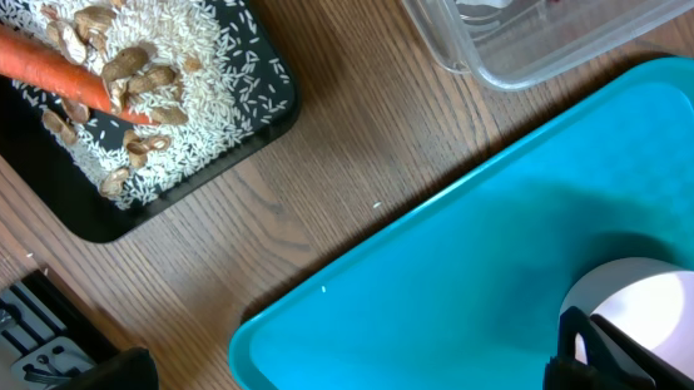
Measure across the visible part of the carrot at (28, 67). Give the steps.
Actual size: about 2.7 cm
Opposite edges: (22, 82), (39, 43)
Size in pixels = sqrt((39 - 22)^2 + (82 - 43)^2) = 43 px
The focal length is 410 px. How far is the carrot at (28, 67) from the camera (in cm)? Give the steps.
Depth = focal length * actual size / size in pixels = 410 * 2.7 / 43 = 25.7 cm
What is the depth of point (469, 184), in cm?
29.3
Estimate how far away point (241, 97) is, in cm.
27.5
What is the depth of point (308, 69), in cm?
27.3
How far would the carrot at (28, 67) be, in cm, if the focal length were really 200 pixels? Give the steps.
Depth = focal length * actual size / size in pixels = 200 * 2.7 / 43 = 12.6 cm
